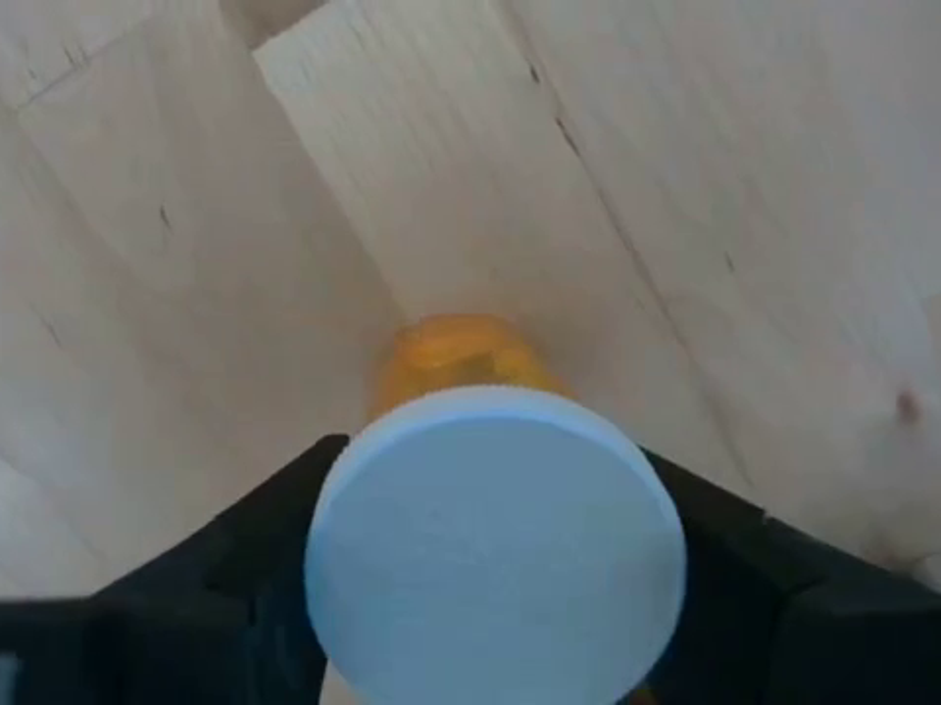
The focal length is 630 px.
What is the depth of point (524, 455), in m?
0.07
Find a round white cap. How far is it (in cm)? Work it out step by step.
Pixel: (496, 561)
Endpoints: (308, 546), (683, 546)
Size in pixels = 683 - 308 = 375 px
True size ≈ 4.1 cm
Depth = focal length · true size / size in pixels = 630 · 4.1 / 375 = 6.9 cm
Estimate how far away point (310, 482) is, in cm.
8.0
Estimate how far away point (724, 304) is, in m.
0.13
